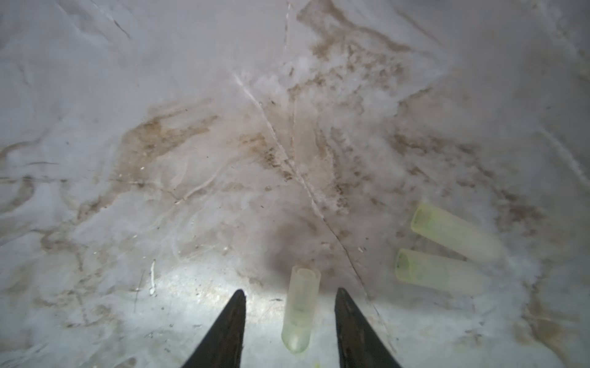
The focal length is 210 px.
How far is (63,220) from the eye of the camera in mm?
122

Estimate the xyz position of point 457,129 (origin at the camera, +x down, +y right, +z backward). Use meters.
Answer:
(-0.026, 0.086, -0.107)

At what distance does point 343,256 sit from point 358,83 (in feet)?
0.287

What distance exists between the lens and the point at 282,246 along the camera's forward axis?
11.5cm

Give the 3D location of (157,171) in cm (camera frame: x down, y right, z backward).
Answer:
(-0.6, -7.5, -11.7)

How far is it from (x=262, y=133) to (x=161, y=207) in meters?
0.070

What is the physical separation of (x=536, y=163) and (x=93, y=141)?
0.239 m

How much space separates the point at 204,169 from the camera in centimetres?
11.5

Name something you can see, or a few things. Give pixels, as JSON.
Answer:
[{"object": "clear pen cap", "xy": [300, 306]}]

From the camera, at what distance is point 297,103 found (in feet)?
0.364

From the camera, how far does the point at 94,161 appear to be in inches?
4.68

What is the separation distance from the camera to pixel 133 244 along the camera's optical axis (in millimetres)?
120

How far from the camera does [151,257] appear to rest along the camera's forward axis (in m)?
0.119

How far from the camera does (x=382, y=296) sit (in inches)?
4.44

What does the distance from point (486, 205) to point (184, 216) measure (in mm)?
163
